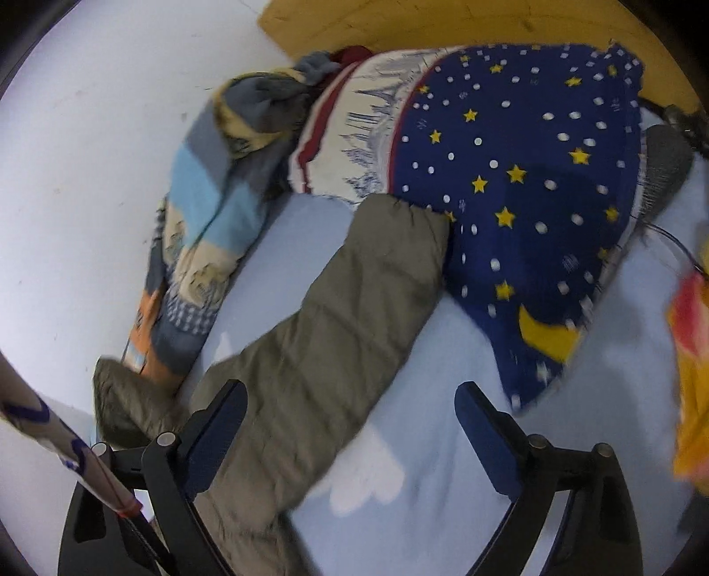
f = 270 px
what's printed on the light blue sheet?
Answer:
It has white flower- or cloud-like shapes on it.
Quick one: depth of point <518, 282>?
Answer:
About 16.7cm.
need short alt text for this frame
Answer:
A gripper's two dark fingers over a bed with a light blue sheet, an olive-grey piece of cloth, pillows and a patchwork fabric.
Estimate how far from the lens the starry pillow at pixel <523, 177> is.
Answer:
About 14.5cm.
If you measured from the camera, would point <438, 452> or point <158, 291> be closer?
Answer:
Point <438, 452>.
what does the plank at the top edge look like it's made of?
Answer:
It looks like yellowish-brown wood.
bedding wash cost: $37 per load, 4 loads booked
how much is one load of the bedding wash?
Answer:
One load costs $37.
quick q: point <420, 255> under 10cm from the cam?
Answer:
No.
